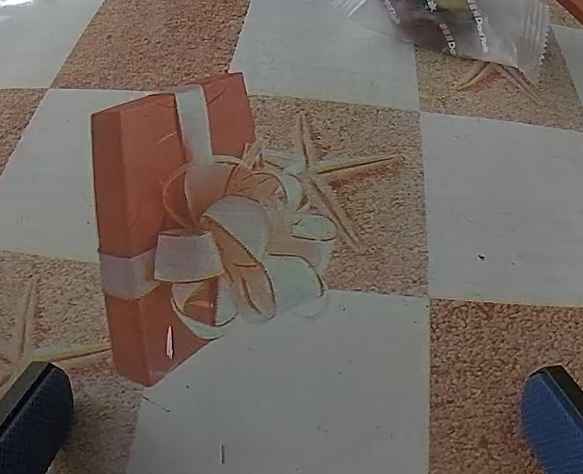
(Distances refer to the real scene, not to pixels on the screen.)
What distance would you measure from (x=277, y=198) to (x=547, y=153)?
0.284 feet

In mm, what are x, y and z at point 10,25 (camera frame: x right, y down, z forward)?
(-124, -91, 200)

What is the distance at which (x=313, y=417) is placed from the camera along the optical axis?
111mm

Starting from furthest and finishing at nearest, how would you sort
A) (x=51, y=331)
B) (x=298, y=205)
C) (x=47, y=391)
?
(x=298, y=205)
(x=51, y=331)
(x=47, y=391)

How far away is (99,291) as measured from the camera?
0.128 metres

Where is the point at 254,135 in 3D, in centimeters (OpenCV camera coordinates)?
(-1.1, -3.0, 15.8)

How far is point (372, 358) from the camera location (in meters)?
0.119

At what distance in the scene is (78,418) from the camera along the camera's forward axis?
0.360 feet

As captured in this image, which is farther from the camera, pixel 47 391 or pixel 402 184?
pixel 402 184

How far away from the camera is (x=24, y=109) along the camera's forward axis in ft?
0.549

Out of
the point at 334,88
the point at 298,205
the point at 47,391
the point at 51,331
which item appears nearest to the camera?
the point at 47,391

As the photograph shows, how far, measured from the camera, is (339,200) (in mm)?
144

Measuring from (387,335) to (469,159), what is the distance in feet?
0.208

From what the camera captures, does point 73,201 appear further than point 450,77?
No

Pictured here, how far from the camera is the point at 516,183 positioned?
14.8 centimetres

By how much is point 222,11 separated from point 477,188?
0.121 meters

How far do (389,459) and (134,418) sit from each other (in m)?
0.056

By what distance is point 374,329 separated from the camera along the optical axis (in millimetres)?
123

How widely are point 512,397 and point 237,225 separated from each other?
0.265 feet

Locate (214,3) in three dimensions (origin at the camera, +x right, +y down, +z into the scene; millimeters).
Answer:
(-31, -94, 201)

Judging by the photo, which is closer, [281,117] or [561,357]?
[561,357]

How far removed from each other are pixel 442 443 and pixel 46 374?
0.084 meters

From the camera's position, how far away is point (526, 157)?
153 mm
